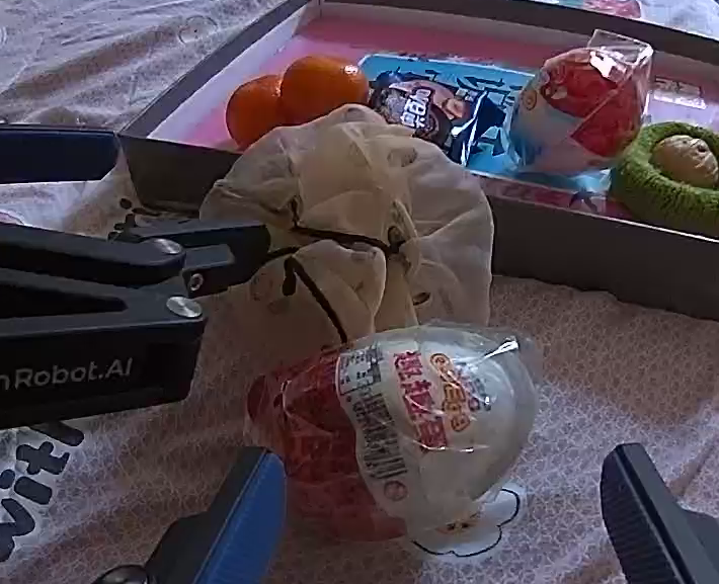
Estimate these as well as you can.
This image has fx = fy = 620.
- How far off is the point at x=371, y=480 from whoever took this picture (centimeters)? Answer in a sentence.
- The image puts the point at x=371, y=480 at a depth of 13.8cm.
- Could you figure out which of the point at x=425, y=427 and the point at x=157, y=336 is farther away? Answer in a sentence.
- Of the two, the point at x=425, y=427 and the point at x=157, y=336, the farther is the point at x=425, y=427.
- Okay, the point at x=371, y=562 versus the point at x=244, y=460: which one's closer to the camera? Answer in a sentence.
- Measured from the camera, the closer of the point at x=371, y=562 and the point at x=244, y=460 is the point at x=244, y=460.
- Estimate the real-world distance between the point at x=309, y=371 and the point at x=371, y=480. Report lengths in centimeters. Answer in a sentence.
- The real-world distance between the point at x=309, y=371 and the point at x=371, y=480 is approximately 3.3cm.
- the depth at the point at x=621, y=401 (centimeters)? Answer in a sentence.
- From the viewpoint of this photo, the point at x=621, y=401 is 19.0cm away.
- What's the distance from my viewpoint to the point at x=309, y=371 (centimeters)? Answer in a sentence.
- In camera coordinates, the point at x=309, y=371 has a depth of 15.7cm.
